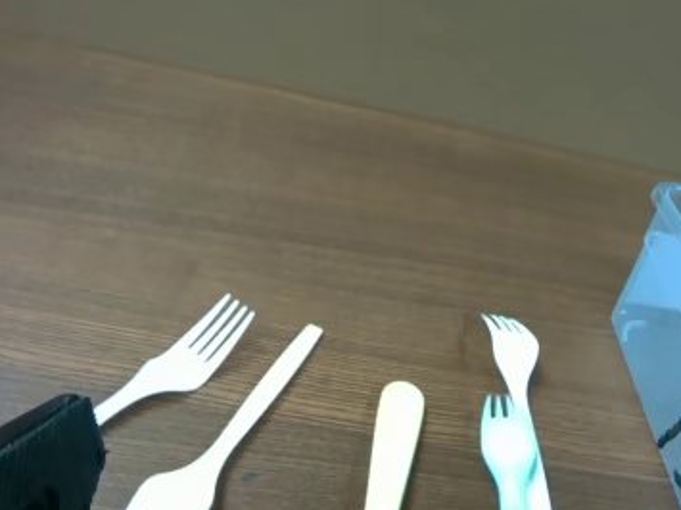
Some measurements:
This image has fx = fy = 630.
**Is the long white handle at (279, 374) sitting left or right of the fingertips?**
Confirmed: left.

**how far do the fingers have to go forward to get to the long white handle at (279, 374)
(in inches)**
6.8 in.

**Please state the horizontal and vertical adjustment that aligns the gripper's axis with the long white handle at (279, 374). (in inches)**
Go 2.3 in left and 5.6 in down.

